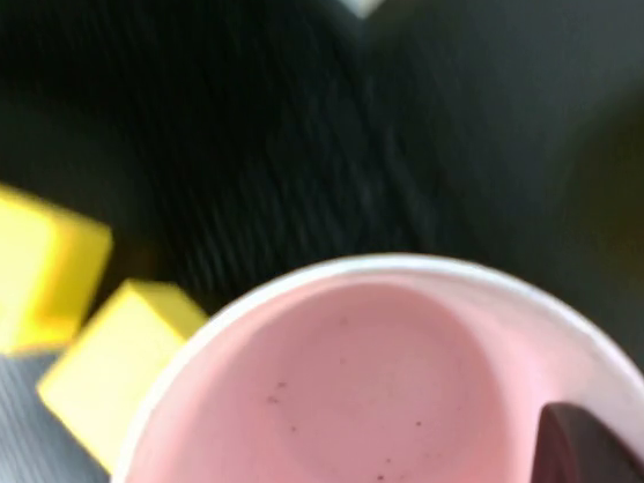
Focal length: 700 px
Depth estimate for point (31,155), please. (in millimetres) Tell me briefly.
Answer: Looks like 241 mm.
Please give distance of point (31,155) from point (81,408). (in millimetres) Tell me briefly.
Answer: Approximately 97 mm.
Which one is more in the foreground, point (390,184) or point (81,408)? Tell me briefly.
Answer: Point (81,408) is closer.
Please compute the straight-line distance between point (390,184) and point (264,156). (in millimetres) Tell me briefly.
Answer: Roughly 43 mm in a straight line.
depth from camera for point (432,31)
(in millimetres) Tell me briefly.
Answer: Depth: 233 mm.
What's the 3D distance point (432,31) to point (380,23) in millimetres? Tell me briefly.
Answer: That's roughly 17 mm.
